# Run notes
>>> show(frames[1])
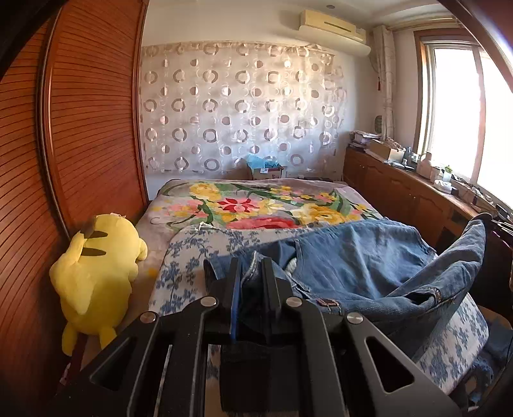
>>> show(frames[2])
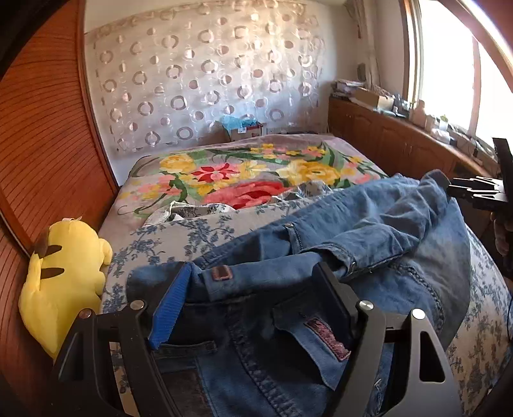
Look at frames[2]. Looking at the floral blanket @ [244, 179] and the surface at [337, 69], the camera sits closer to the floral blanket @ [244, 179].
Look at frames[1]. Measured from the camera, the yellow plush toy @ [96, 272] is 36 cm away.
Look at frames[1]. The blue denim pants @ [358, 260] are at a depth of 32 cm.
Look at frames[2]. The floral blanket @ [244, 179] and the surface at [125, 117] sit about 139 cm from each other.
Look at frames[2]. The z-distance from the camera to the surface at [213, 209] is 63 cm.
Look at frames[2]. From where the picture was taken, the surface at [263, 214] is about 29 cm away.
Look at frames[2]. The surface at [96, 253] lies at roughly 38 cm from the camera.
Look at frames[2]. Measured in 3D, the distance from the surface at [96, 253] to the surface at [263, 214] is 43 cm.
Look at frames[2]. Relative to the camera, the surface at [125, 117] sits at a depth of 135 cm.
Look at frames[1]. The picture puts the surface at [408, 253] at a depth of 33 cm.
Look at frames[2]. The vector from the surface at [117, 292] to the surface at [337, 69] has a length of 233 cm.
